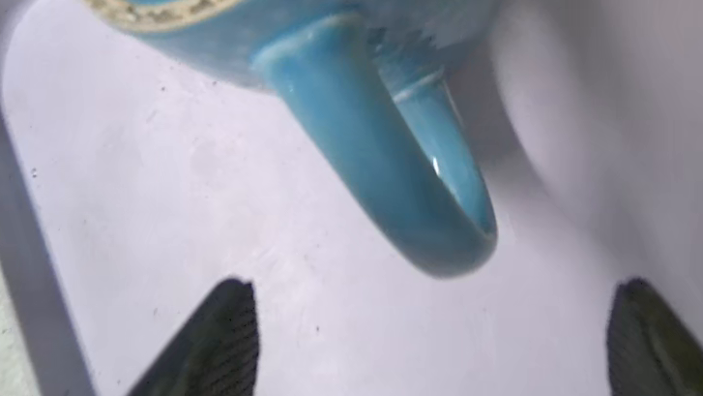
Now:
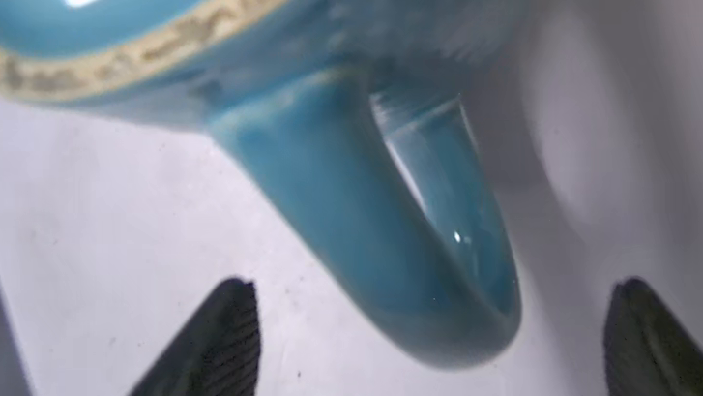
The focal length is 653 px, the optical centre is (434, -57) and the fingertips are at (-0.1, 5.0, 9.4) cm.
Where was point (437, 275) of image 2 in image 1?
[429, 192]
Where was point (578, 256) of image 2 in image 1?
[553, 215]
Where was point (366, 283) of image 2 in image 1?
[374, 195]
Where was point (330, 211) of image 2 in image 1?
[344, 127]
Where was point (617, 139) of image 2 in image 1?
[578, 114]
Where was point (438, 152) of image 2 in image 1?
[427, 116]
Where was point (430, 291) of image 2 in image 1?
[425, 206]
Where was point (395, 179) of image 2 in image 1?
[392, 108]
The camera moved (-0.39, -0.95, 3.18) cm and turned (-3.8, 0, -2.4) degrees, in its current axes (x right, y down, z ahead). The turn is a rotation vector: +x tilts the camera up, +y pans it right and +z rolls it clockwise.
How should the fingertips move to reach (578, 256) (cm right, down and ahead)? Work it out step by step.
Match in image 1: (553, 215)
Lens distortion: small
Without the rotation = (553, 215) rotated by (3.8, 0, 2.4) degrees = (540, 170)
Parallax in y = 170 - 256 = -86 px
Pixels from centre = 170 - (-57) = 227 px
Depth = (focal length × move down - pixels from centre × move ahead) / parallax = (653 × (-0.95) - 227 × 3.18) / (-86) = (-620.35 - 721.86) / (-86) = -1342.21 / (-86) = 15.6 cm
Right of the camera ≈ 3.5 cm
Down from the camera ≈ 7.0 cm
Offset = (right, down, depth) - fingertips = (3.5, 7.0, 15.6) - (-0.1, 5.0, 9.4) = (3.6, 2.0, 6.2) cm
Between the fingers? no
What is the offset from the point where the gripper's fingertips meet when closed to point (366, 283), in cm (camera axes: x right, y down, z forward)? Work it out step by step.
Match in image 1: (374, 195)
Lens distortion: small
Without the rotation = (374, 195) rotated by (3.8, 0, 2.4) degrees = (366, 144)
Parallax in y = 144 - 283 = -139 px
Pixels from centre = 144 - (-57) = 201 px
Depth = (focal length × move down - pixels from centre × move ahead) / parallax = (653 × (-0.95) - 201 × 3.18) / (-139) = (-620.35 - 639.18) / (-139) = -1259.53 / (-139) = 9.1 cm
Right of the camera ≈ -0.9 cm
Down from the camera ≈ 4.4 cm
Offset = (right, down, depth) - fingertips = (-0.9, 4.4, 9.1) - (-0.1, 5.0, 9.4) = (-0.8, -0.6, -0.3) cm
Between the fingers? yes
